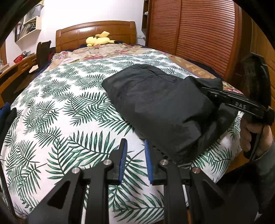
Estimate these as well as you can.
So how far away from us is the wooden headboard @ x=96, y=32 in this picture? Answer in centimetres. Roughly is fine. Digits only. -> 127
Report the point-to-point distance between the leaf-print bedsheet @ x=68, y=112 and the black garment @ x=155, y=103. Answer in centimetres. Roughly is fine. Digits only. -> 25
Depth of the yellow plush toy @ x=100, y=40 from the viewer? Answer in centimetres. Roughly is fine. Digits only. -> 126
